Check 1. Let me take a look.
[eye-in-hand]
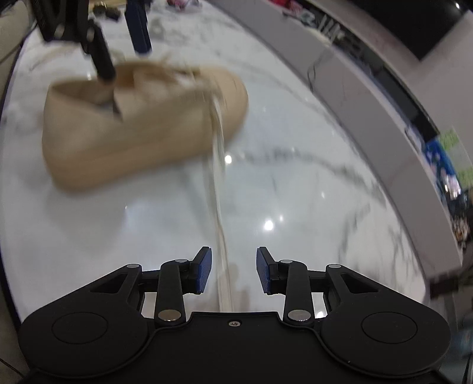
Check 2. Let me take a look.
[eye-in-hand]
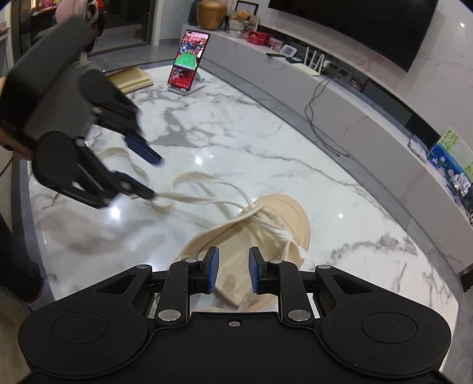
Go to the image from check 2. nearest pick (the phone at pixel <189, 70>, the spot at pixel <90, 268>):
The spot at pixel <90, 268>.
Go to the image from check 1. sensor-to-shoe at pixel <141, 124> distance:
16.2cm.
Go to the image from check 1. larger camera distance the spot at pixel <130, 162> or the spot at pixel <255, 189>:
The spot at pixel <255, 189>.
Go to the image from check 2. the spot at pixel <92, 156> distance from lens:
15.5cm.
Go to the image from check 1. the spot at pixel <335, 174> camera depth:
33.1cm.
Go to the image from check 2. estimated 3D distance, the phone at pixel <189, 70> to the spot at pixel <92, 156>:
43.1cm.
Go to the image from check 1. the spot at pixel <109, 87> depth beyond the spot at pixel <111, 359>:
13.8cm.
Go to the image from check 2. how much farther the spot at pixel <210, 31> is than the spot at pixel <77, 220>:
148.2cm.
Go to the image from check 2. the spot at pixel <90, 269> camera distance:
22.4cm.
